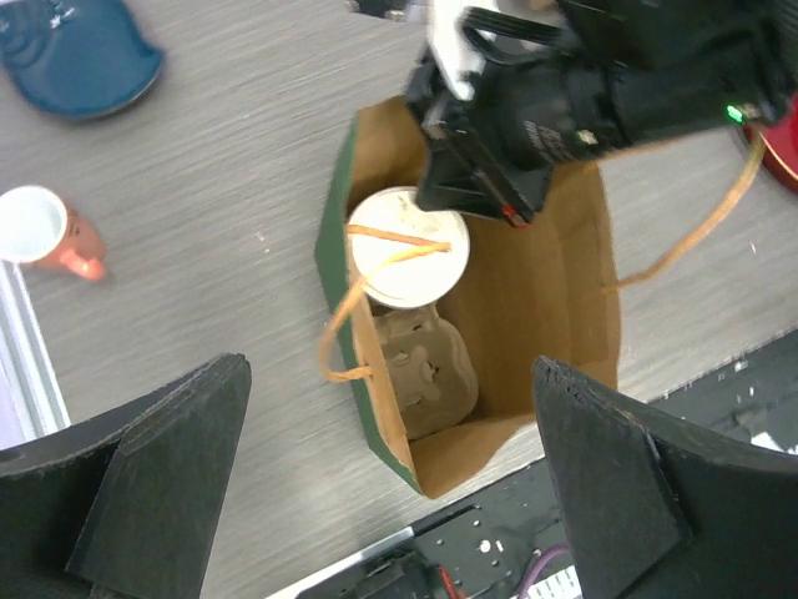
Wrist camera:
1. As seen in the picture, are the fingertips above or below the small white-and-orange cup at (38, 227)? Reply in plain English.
The fingertips appear below the small white-and-orange cup at (38, 227) in the picture.
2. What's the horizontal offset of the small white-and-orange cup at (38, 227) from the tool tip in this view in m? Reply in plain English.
0.320 m to the left, approximately.
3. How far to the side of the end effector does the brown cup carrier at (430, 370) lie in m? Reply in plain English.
Approximately 0.035 m to the right.
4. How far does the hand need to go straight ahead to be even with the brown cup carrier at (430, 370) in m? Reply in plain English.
0.174 m.
